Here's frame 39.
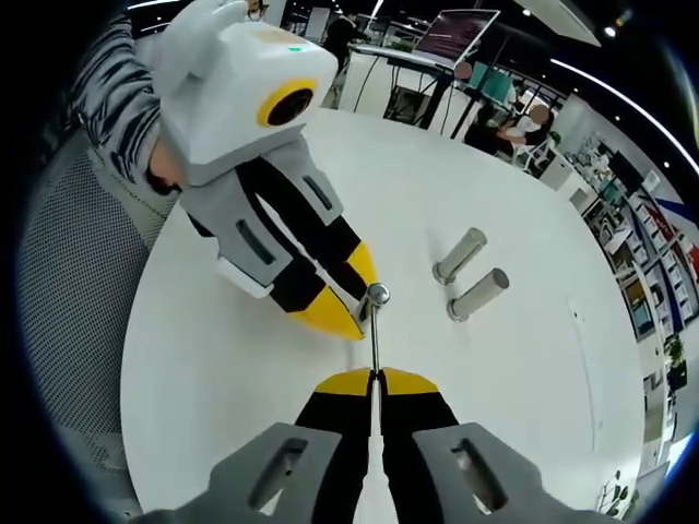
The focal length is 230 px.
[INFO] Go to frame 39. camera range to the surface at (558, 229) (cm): 41.4
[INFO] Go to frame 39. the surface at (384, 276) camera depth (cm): 20.8
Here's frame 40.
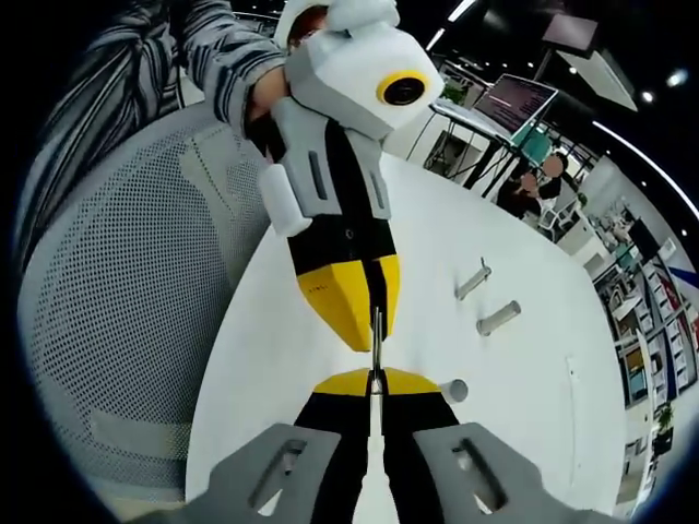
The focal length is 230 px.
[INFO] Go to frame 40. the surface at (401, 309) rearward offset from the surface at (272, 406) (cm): 10.2
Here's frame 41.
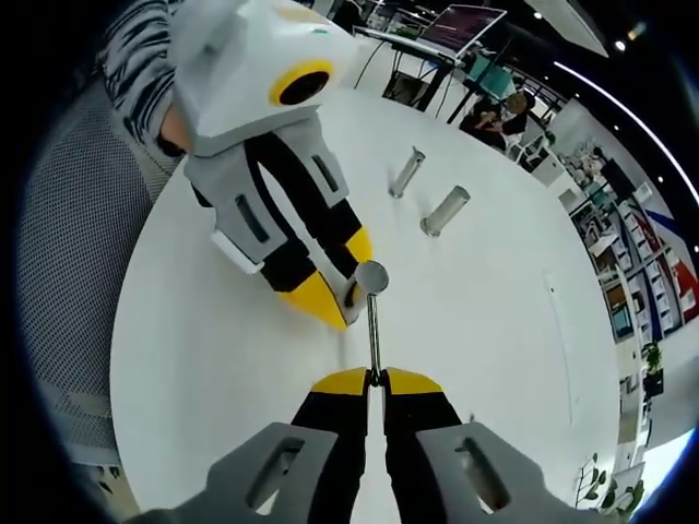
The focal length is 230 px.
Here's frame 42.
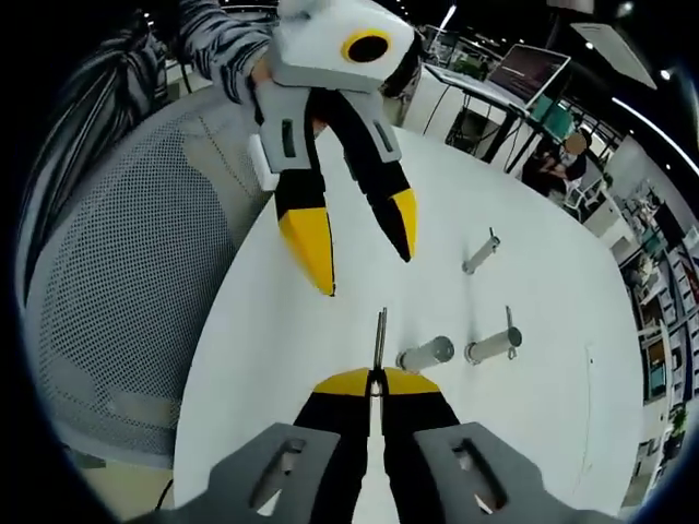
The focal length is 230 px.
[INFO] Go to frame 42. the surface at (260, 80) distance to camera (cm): 8.7
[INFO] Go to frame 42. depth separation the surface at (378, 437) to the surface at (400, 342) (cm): 5.2
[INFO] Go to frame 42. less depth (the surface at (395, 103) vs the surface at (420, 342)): surface at (420, 342)
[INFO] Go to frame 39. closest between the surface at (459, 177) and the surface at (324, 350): surface at (324, 350)
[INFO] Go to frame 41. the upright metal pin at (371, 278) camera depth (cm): 12.4
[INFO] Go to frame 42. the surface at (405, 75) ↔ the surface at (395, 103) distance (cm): 52.3
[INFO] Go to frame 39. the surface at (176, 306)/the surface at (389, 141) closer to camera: surface at (176, 306)
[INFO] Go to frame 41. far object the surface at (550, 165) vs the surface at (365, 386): surface at (550, 165)
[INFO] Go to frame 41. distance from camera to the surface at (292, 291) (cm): 11.5
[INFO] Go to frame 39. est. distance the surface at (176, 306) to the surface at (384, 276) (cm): 18.6
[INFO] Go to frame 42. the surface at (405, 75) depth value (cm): 238.7
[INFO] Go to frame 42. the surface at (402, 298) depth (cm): 23.4
